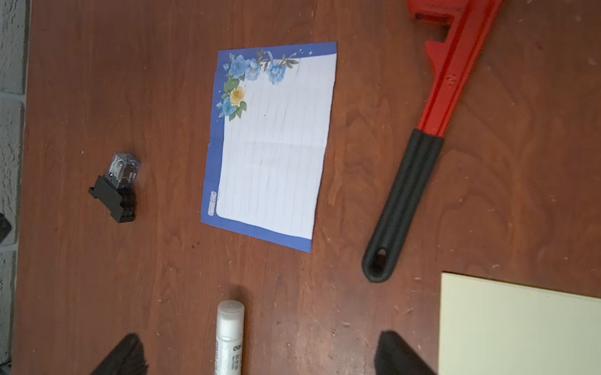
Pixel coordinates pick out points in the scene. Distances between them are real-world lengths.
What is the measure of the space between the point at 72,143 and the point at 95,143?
5.7cm

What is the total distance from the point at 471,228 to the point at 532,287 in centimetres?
4.5

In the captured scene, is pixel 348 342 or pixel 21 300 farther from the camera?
pixel 21 300

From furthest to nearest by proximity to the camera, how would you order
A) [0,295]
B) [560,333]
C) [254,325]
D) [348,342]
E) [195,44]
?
[0,295]
[195,44]
[254,325]
[348,342]
[560,333]

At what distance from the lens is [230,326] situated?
0.294 metres

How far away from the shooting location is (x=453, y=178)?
0.791 ft

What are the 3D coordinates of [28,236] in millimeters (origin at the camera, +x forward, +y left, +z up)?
(482, 452, -77)

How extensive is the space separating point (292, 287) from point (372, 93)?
6.67 inches

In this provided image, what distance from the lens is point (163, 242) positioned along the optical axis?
35.6cm

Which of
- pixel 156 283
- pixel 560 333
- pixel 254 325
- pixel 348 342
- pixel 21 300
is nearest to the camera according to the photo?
pixel 560 333

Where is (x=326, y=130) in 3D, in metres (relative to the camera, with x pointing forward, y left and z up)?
(0.275, -0.019, 0.046)

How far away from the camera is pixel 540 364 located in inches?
8.90

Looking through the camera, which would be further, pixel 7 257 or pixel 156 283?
pixel 7 257

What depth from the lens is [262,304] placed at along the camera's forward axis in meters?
0.306

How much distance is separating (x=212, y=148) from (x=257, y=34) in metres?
0.116

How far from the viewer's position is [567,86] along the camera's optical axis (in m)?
0.216

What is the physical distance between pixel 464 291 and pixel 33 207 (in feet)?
1.965

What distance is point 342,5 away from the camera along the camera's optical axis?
268 mm

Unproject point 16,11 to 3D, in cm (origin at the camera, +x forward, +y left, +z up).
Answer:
(51.7, 53.0, 30.9)

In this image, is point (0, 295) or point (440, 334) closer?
point (440, 334)

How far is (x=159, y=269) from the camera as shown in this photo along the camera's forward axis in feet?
1.180

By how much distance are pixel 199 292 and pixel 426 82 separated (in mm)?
282

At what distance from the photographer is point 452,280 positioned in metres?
0.243
